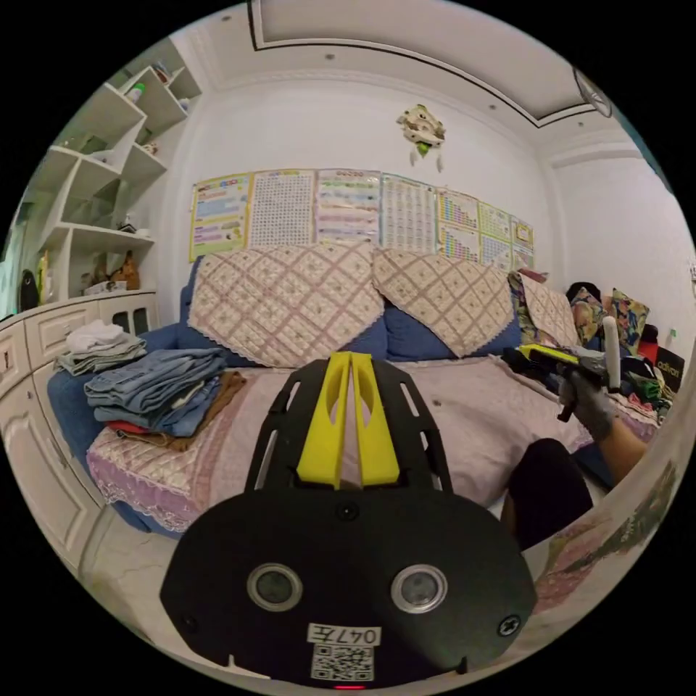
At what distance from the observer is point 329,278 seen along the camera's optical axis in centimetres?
94.9

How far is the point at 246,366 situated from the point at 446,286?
112.3 centimetres

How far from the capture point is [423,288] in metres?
1.026

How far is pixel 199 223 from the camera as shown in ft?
3.508

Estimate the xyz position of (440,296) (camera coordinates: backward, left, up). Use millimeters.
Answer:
(-1027, -496, 304)

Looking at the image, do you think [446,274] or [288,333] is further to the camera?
[446,274]

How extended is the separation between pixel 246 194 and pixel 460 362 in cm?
179.5

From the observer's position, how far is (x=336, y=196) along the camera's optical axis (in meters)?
1.188

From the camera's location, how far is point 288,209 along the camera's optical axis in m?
1.171

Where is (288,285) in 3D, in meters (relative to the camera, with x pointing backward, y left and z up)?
(-0.909, 0.290, 0.318)

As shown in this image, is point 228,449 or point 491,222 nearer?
point 228,449

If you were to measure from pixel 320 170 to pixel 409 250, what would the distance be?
0.899 meters

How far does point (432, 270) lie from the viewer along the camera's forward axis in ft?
3.414

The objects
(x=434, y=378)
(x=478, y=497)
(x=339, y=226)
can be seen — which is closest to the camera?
(x=478, y=497)

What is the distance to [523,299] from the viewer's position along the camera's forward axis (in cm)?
119.7

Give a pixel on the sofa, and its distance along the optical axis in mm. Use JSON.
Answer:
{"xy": [464, 413], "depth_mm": 580}

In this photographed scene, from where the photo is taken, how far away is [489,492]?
0.371 metres

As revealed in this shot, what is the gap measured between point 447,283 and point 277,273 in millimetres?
920
